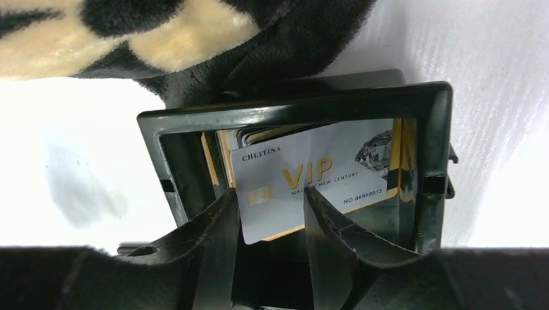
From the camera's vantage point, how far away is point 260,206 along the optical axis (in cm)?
14.7

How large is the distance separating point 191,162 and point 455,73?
5.60 inches

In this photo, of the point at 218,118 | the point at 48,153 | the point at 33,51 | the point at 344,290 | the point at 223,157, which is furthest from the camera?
the point at 48,153

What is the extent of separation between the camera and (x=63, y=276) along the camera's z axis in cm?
3.2

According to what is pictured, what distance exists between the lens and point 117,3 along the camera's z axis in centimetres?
8.6

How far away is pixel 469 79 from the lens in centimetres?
15.7

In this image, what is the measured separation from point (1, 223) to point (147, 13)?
0.409 meters

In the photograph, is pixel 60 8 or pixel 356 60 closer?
pixel 60 8

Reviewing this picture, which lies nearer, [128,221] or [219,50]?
[219,50]

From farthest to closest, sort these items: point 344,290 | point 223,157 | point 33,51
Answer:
point 223,157 → point 33,51 → point 344,290

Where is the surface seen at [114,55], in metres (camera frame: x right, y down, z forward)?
(-0.060, -0.037, 0.113)

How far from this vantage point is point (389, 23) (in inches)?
6.15

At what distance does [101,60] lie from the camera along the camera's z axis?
11.2 centimetres

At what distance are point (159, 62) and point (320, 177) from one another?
8.9cm

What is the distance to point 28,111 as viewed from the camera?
0.260m

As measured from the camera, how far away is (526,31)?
142 millimetres

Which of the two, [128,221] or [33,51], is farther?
[128,221]

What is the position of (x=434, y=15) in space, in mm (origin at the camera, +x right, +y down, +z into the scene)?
(79, -69, 149)

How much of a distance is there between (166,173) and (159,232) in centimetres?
16.7

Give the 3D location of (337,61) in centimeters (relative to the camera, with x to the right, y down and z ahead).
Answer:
(3.5, -5.2, 17.0)

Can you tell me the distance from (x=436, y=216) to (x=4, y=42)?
144 millimetres

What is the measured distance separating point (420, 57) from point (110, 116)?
0.719 feet

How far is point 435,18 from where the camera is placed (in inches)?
5.89
